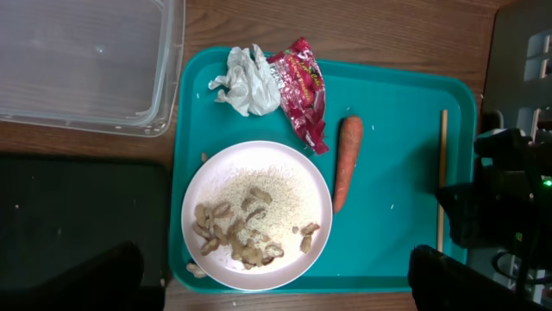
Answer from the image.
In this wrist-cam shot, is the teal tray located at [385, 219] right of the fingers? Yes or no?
Yes.
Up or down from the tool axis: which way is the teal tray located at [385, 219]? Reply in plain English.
It's down.
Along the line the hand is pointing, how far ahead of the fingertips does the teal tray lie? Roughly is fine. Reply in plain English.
Roughly 10 in ahead of the tips.
